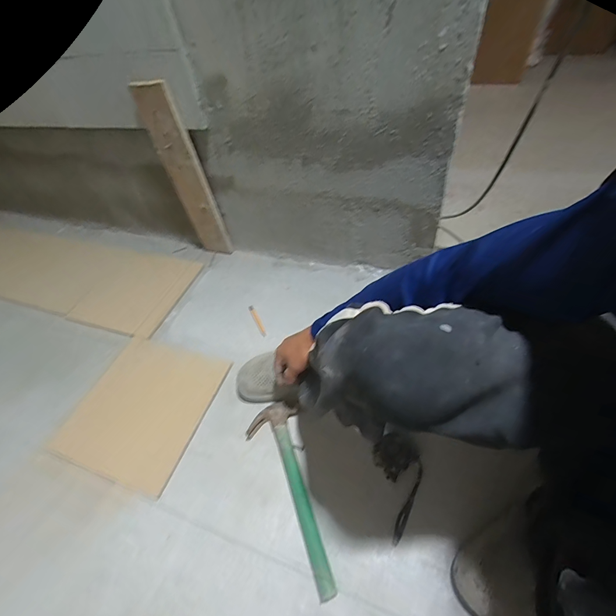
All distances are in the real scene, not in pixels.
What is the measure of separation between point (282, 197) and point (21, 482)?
832 millimetres

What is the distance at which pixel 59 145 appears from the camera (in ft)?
3.139

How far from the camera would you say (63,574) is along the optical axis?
0.552 metres

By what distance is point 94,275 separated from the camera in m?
1.082

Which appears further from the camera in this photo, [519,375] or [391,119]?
[391,119]

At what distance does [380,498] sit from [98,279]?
1052 millimetres

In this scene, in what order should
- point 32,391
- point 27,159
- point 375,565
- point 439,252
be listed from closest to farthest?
point 439,252 < point 375,565 < point 32,391 < point 27,159

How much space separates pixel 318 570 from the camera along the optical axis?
501 millimetres

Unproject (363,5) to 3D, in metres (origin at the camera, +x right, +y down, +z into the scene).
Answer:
(0.093, -0.514, 0.555)

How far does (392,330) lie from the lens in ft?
0.879

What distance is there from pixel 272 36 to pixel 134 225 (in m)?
0.804

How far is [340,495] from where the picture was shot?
56.8 cm

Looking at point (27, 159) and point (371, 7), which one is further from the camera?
point (27, 159)

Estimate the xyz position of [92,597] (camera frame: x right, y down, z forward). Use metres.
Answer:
(-0.348, 0.466, 0.527)

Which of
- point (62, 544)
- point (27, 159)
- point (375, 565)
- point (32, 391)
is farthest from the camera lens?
point (27, 159)

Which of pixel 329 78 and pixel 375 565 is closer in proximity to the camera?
pixel 375 565

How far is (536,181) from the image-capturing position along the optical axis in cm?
94.2

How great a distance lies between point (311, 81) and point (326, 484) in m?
0.750

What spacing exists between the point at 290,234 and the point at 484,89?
103.8 cm

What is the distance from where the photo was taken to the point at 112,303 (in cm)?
104.8

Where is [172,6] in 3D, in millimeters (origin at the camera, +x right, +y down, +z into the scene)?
(-253, -563, 610)

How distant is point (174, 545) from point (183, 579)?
0.170ft

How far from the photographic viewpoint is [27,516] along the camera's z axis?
61.4 centimetres
